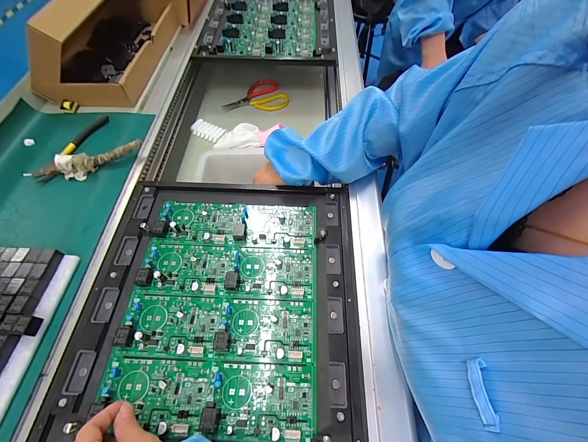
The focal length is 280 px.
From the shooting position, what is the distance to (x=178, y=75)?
555 mm

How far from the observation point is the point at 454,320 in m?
0.20

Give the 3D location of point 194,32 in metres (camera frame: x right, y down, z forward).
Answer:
(-0.229, -0.435, 0.636)

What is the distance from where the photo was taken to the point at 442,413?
194mm

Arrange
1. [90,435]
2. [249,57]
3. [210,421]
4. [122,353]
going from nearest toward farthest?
[90,435] → [210,421] → [122,353] → [249,57]

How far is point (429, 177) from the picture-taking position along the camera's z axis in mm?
252

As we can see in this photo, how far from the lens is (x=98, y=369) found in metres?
0.30

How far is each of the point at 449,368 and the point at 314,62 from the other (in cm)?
59.3

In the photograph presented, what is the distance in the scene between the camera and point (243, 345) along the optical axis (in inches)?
12.39

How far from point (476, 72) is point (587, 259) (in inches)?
6.62

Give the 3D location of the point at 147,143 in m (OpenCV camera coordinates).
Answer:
(-0.247, -0.131, 0.466)

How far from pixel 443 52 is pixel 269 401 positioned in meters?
0.82

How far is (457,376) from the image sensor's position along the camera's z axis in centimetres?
19.2

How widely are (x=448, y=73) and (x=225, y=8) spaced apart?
2.031 feet

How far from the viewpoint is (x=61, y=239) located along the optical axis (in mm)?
369

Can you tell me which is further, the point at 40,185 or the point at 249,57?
the point at 249,57

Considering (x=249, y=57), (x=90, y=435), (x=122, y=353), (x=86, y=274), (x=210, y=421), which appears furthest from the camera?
(x=249, y=57)

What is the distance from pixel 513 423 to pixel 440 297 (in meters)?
0.08

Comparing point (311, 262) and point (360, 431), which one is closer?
point (360, 431)

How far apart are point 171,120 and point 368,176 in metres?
0.38

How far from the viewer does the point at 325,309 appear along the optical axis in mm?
333

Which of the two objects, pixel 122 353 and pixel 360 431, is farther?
pixel 122 353

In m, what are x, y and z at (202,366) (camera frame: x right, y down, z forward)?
(-0.101, 0.160, 0.304)
